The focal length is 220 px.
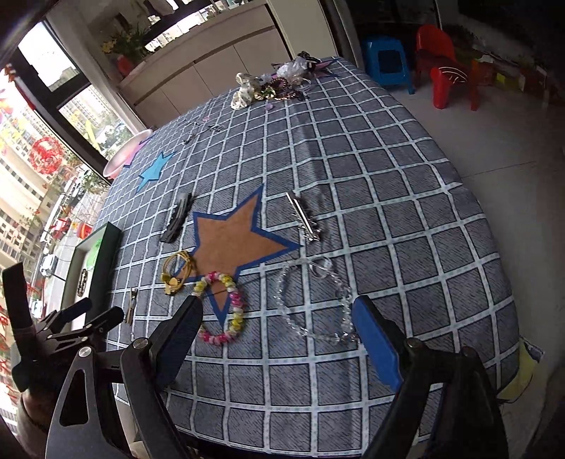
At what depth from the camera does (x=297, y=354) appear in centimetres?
15.5

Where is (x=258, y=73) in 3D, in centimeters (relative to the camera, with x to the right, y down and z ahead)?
(-12.0, -109.1, 109.9)

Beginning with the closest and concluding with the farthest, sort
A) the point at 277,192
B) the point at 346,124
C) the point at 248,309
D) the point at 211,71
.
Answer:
1. the point at 248,309
2. the point at 277,192
3. the point at 346,124
4. the point at 211,71

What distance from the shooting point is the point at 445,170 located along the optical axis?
0.566 ft

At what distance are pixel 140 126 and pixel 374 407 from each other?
5.889 ft

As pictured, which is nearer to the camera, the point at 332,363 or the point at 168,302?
the point at 332,363

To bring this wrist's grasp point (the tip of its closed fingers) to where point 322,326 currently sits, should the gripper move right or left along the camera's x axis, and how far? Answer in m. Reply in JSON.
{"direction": "right", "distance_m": 0.035}

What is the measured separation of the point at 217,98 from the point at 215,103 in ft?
0.146

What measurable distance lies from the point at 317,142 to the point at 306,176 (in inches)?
2.52

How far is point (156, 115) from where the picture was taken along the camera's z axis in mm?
1225

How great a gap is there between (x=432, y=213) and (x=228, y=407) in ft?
0.843

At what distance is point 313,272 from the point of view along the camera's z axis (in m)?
0.183

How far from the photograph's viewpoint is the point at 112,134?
1116 mm

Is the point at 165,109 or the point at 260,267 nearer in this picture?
the point at 260,267

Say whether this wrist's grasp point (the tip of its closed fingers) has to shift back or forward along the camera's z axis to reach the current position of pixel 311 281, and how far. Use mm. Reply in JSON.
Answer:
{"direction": "forward", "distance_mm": 51}

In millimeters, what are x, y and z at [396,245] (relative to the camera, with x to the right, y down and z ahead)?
(102, 4, 166)

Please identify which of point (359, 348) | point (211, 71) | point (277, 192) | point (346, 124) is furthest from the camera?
point (211, 71)

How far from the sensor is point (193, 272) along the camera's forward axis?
0.767ft

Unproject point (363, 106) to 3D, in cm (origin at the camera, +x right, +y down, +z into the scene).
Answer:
(13.7, -21.2, 27.4)

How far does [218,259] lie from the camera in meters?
0.228

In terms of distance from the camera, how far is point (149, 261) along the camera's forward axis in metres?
0.273

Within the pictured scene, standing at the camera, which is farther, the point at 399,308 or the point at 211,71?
the point at 211,71

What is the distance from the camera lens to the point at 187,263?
9.52 inches

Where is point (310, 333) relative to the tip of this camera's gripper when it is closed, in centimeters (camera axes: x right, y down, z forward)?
(2.6, 3.7, 3.0)

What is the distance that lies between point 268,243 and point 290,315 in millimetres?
75

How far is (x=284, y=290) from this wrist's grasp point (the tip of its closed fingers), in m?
0.057

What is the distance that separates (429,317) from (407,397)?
116 millimetres
